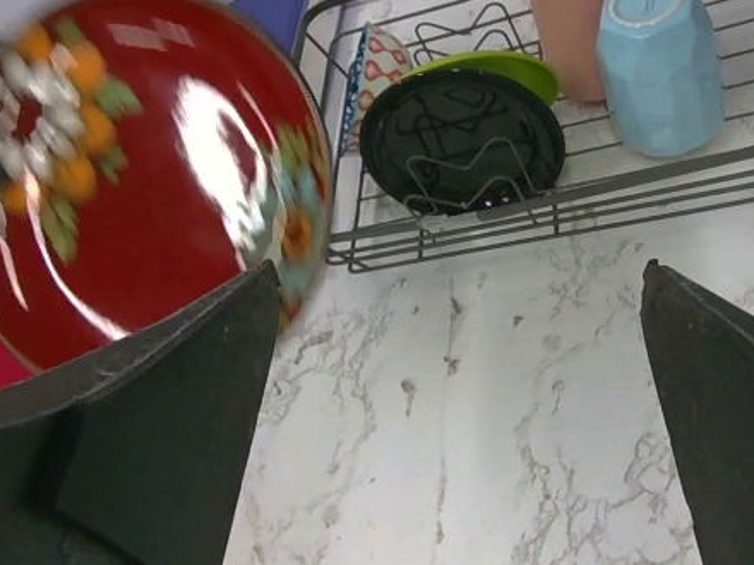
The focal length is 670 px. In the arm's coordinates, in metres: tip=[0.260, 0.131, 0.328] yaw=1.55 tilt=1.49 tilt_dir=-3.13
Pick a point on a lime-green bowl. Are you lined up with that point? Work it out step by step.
Lime-green bowl: at (532, 76)
Going straight down, the gripper lands at: (663, 518)
Error right in the image: about -0.030 m
Error up in the image: about 0.279 m
Image right, in the arm's axes = (cos(yaw), sin(yaw)) = (cos(1.55), sin(1.55)) = (0.021, 1.000)
Image up, in the arm's axes = (-sin(yaw), cos(yaw)) = (-1.000, 0.021)
Move = error right * image right + error up * image up = -0.030 * (0.021, 1.000) + 0.279 * (-1.000, 0.021) = (-0.280, -0.024) m
Goal = tip + move = (0.260, 0.131) + (-0.280, -0.024) = (-0.020, 0.107) m
Distance to move = sqrt((-0.280)^2 + (-0.024)^2) = 0.281 m
Lined up (within 0.02 m)? 0.281 >= 0.02, so no
